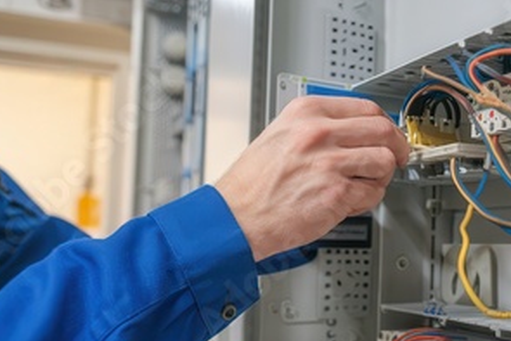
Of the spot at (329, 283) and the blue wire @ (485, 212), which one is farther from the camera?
The spot at (329, 283)
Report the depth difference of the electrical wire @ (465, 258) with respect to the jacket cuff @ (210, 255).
0.105 metres
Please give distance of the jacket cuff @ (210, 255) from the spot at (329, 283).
0.219 metres
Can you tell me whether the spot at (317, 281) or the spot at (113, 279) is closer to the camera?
The spot at (113, 279)
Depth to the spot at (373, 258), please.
0.640 metres
